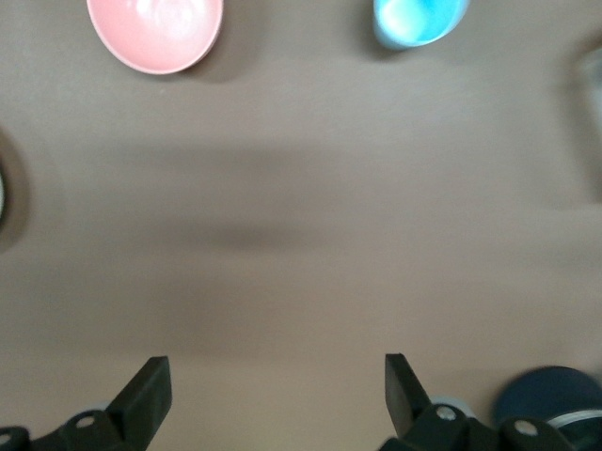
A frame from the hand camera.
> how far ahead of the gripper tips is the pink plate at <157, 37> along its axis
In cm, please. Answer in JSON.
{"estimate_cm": 26.8}
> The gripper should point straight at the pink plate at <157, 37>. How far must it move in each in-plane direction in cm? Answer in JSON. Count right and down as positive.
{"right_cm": -14.9, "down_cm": -24.2}
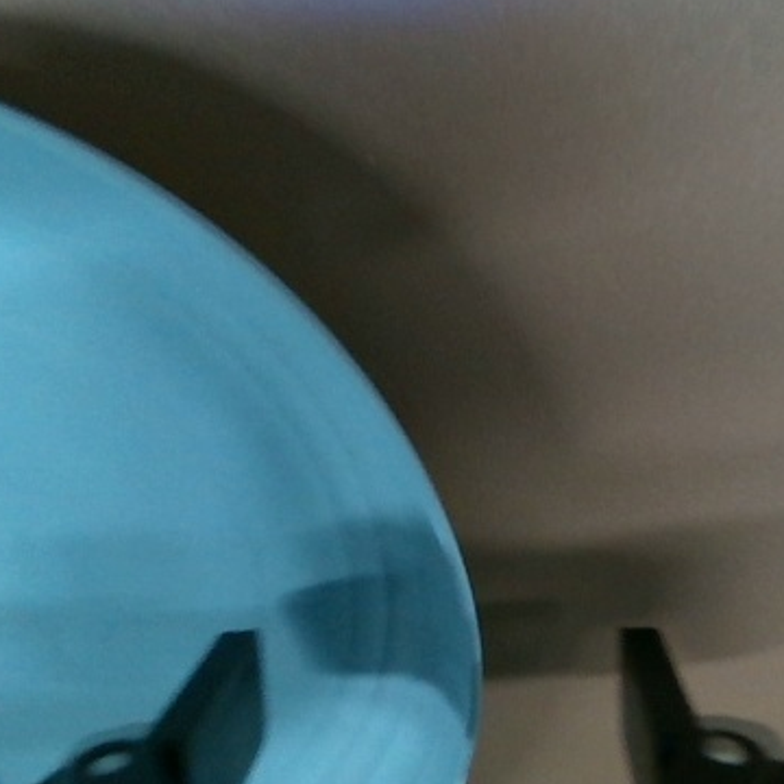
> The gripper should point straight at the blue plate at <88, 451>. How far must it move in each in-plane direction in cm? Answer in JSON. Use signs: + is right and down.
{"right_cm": -6.1, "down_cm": -4.4}
